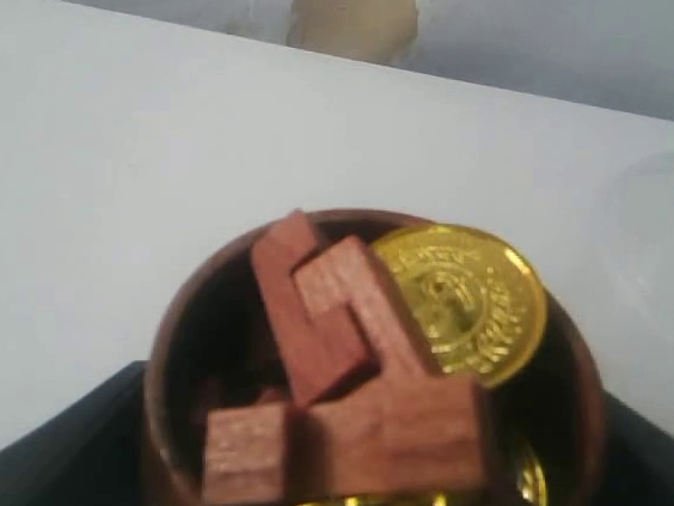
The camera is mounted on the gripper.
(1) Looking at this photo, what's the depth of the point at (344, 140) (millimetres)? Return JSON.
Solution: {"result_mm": 441}
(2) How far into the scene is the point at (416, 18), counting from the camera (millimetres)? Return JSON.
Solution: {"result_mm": 538}
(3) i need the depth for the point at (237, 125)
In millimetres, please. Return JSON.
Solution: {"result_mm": 434}
